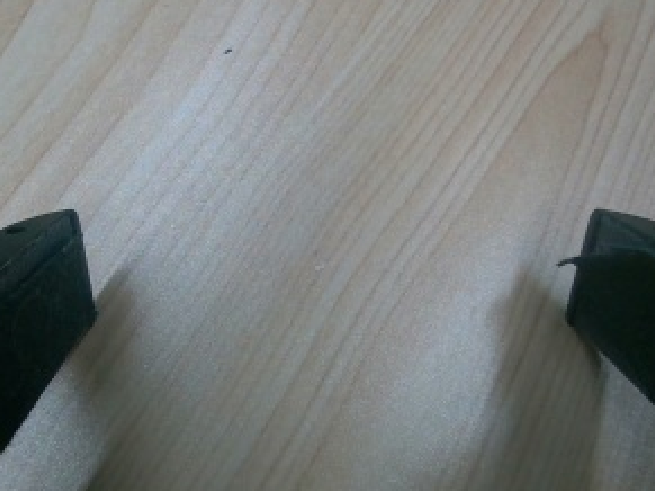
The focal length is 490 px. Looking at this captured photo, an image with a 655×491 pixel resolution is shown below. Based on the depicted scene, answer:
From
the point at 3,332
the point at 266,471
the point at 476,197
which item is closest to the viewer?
the point at 3,332

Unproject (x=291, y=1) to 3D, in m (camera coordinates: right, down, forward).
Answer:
(-0.009, -0.063, 0.125)

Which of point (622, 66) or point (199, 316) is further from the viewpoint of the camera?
point (622, 66)

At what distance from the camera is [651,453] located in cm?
8.9

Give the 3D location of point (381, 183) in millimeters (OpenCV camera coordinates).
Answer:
(11, -13, 106)

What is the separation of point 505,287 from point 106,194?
0.084 metres

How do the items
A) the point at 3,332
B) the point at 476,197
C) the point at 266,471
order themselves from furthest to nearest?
the point at 476,197
the point at 266,471
the point at 3,332

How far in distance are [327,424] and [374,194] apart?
0.155ft

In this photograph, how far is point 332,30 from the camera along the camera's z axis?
0.122 metres

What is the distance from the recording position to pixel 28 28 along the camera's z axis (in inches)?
4.61

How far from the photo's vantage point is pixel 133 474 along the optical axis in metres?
0.082

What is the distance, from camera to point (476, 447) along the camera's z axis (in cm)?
8.8

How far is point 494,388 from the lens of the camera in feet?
0.301

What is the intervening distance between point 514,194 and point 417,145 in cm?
2.3

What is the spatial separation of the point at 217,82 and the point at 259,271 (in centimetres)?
4.9

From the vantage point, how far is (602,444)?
0.089m

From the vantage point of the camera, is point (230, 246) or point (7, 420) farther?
point (230, 246)

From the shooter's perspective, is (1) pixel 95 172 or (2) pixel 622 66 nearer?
(1) pixel 95 172

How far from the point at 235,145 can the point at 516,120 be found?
6.5 centimetres

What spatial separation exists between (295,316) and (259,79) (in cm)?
5.8

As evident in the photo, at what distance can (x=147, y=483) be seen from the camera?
0.082 metres

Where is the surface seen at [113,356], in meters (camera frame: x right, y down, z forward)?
(-0.040, 0.021, 0.089)

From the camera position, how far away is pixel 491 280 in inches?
3.92
